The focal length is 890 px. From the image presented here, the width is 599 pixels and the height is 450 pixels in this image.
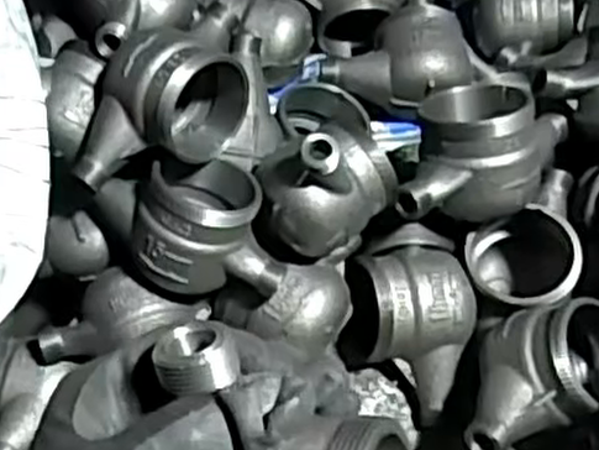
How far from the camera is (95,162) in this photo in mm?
599

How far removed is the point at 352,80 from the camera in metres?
0.786

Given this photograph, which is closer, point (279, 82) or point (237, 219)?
point (237, 219)

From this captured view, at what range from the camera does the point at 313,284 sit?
0.653 metres

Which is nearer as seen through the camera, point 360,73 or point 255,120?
point 255,120

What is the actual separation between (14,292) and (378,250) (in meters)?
0.294

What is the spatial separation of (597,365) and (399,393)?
14.0 centimetres

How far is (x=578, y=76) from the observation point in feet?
2.266

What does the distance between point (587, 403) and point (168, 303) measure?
28.2 centimetres

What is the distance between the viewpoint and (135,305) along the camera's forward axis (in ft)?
2.050

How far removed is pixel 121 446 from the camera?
0.829ft

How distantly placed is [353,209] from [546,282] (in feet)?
0.638

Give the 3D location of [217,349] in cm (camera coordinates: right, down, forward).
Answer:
(-2.5, 3.8, 27.1)

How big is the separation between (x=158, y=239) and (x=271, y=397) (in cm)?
35.6

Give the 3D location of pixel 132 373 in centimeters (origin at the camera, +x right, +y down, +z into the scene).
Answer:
(-5.4, 4.8, 28.6)

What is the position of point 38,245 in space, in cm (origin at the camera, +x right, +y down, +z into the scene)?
(-15.6, 1.3, 52.1)

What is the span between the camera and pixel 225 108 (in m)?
0.634

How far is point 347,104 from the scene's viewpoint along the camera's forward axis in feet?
2.456

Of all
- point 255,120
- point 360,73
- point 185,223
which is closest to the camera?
point 185,223

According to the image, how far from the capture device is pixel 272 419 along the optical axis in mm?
250

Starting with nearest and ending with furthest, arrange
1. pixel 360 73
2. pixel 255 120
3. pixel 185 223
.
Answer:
pixel 185 223 < pixel 255 120 < pixel 360 73

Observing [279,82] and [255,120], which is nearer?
[255,120]

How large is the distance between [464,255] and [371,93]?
0.594 feet
